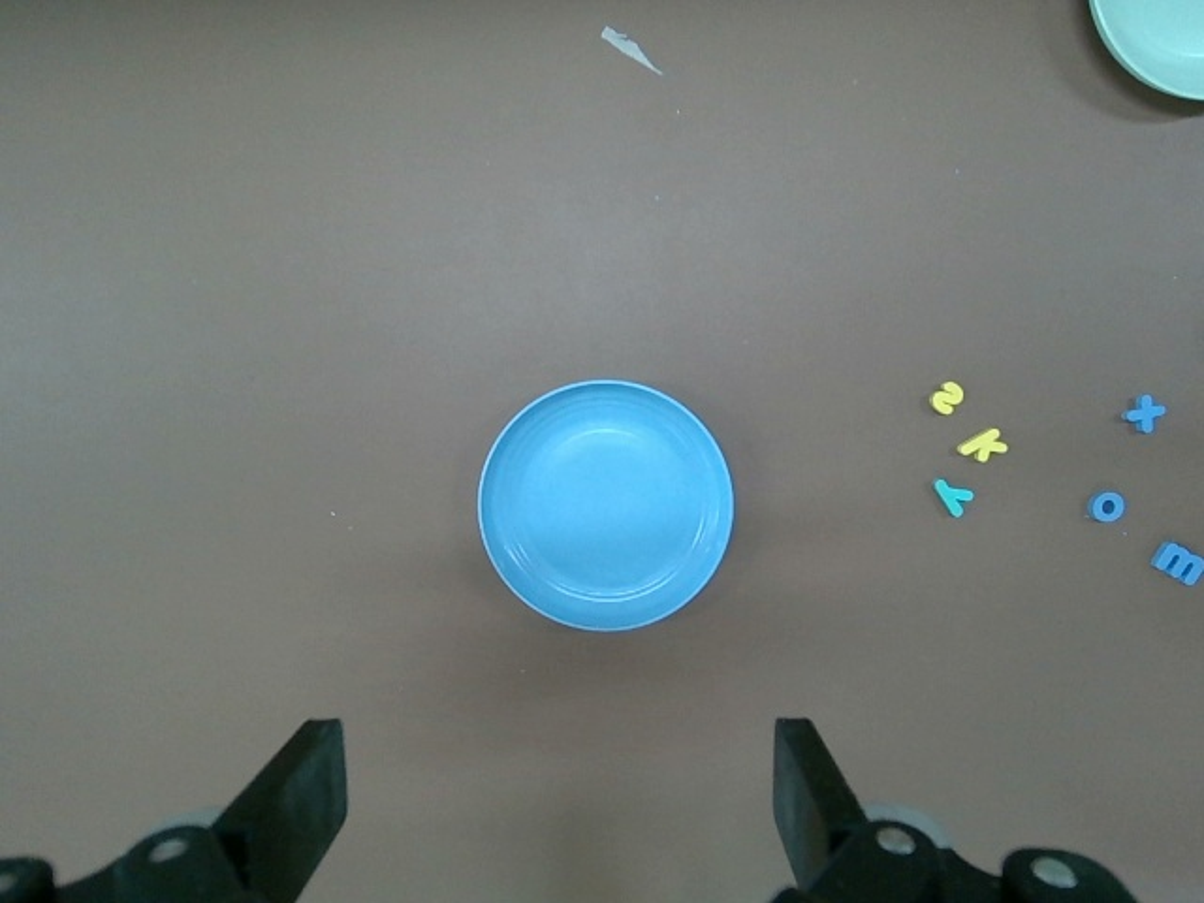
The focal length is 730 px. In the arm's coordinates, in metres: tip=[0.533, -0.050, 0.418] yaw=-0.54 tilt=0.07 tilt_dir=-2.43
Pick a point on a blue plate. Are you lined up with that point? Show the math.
Blue plate: pixel (604, 503)
Spot straight below the gripper: (606, 458)
Error right in the image ≈ -0.002 m
Error up in the image ≈ -0.036 m
Image right, in the arm's axes = (cos(yaw), sin(yaw)) = (cos(-0.54), sin(-0.54)) = (0.858, -0.514)
Image up, in the arm's axes = (-sin(yaw), cos(yaw)) = (0.514, 0.858)
Move = error right × image right + error up × image up = -0.002 × (0.858, -0.514) + (-0.036) × (0.514, 0.858) = (-0.020, -0.030) m
Goal = tip + move = (0.533, -0.050) + (-0.020, -0.030) = (0.513, -0.080) m
Length of the move = √((-0.020)² + (-0.030)²) = 0.036 m
Lined up (within 0.02 m)? 0.036 ≥ 0.02, so no
